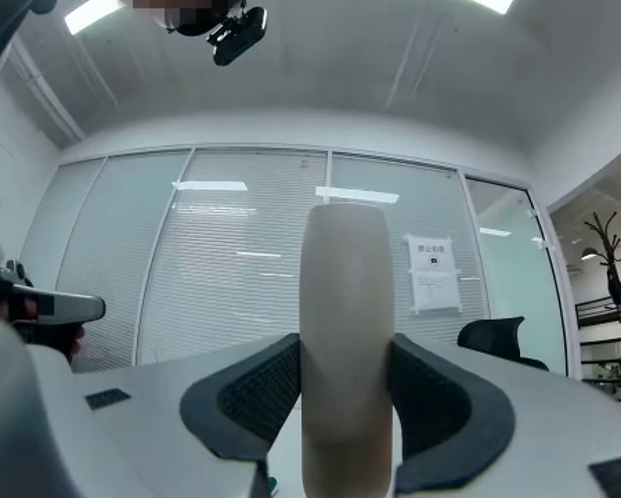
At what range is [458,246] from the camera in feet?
3.796

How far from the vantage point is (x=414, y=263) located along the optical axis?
1.129 m

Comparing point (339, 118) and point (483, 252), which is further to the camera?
point (339, 118)

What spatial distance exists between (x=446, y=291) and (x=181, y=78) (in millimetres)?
3400

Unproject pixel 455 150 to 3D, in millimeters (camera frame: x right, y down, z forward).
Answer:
(1260, -878, 1454)

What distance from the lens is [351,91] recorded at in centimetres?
170.3

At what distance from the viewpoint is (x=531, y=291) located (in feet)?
3.471

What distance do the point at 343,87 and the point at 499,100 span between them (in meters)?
1.903

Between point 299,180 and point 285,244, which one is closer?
point 285,244

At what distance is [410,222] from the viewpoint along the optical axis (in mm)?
1228

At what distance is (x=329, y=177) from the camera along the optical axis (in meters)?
1.356

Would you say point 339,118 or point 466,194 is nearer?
point 466,194

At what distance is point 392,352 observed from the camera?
0.087 metres

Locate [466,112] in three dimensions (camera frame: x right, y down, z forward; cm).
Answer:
(167.7, -151.6, 164.0)

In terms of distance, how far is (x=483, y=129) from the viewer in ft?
5.123

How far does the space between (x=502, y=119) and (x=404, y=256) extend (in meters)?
2.425

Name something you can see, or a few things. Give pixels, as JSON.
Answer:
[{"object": "handset", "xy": [345, 358]}]

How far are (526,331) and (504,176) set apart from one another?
54.19 inches
